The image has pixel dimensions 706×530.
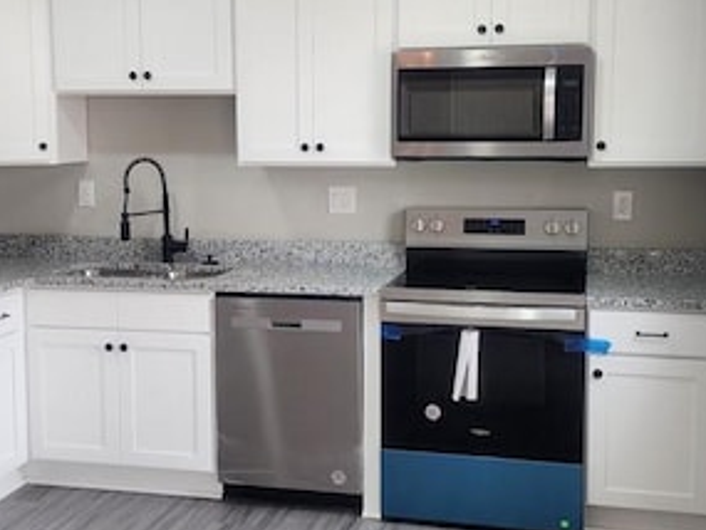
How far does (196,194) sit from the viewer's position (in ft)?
14.7

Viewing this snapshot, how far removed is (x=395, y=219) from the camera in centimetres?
427

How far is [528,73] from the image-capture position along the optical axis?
369 cm

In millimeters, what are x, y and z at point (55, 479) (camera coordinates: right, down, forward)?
(-1264, 909, 4183)

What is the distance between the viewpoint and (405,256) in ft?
13.9

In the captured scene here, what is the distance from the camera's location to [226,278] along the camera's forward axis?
156 inches

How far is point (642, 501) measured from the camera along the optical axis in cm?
358

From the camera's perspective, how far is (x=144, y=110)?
14.7ft

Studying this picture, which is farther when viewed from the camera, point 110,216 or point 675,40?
point 110,216

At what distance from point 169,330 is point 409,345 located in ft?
3.19

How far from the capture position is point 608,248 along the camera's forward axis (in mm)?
4040

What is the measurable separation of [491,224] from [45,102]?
6.43 feet

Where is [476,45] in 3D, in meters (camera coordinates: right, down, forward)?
(0.47, -0.84, 3.79)

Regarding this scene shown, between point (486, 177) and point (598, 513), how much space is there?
1.40m

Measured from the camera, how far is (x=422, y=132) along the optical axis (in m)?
3.82

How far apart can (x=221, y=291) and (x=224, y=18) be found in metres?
1.12

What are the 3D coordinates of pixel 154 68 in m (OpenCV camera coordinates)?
(-0.83, -0.82, 4.10)

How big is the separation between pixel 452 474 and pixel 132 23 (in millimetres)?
2231

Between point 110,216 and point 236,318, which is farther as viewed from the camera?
point 110,216

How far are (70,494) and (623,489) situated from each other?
2.21 m
